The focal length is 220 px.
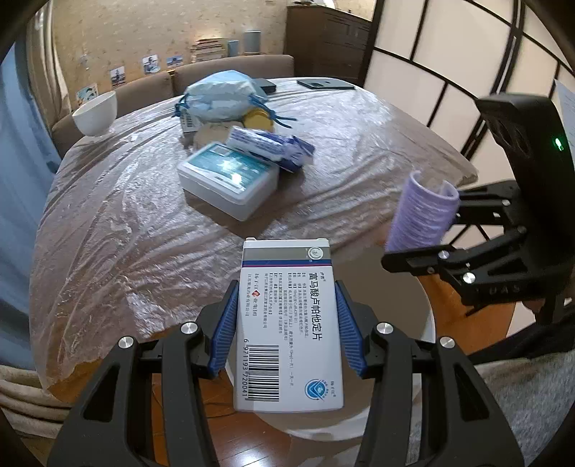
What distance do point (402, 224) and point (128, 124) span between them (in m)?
0.457

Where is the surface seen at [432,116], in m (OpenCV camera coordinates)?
(0.790, -0.637, 0.872)

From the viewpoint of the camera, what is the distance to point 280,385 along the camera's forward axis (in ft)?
0.217

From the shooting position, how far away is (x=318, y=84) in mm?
444

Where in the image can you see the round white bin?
[429,317]

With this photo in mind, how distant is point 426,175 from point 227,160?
0.267 meters

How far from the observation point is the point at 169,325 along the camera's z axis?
13.1 centimetres

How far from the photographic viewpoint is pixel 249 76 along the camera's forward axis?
1413 mm

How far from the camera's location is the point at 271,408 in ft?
0.197

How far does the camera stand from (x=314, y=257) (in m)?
0.103

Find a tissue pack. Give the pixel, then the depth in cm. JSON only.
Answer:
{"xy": [273, 147], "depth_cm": 18.1}

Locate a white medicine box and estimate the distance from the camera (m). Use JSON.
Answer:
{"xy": [287, 323], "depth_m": 0.081}

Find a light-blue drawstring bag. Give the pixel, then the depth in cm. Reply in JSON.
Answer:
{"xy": [219, 96], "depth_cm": 20.1}

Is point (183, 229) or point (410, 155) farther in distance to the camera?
point (410, 155)

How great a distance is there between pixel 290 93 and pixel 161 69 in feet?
5.261

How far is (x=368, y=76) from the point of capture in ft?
3.329

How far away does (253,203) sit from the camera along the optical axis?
0.184m

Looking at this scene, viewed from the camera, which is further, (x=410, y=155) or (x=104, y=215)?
(x=410, y=155)

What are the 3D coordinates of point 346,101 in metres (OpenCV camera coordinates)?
(0.130, -0.282, 0.398)

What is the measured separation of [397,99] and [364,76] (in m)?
0.252
